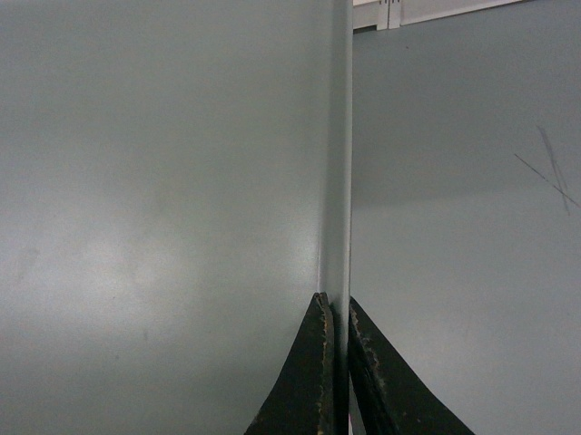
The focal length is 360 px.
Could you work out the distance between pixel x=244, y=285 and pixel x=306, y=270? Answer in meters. 0.019 meters.
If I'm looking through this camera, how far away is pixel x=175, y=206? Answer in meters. 0.123 meters.
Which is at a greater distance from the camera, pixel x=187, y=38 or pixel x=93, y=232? Pixel x=187, y=38.
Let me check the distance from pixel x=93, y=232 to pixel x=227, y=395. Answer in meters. 0.071 meters.
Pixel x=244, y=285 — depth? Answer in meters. 0.111 meters.
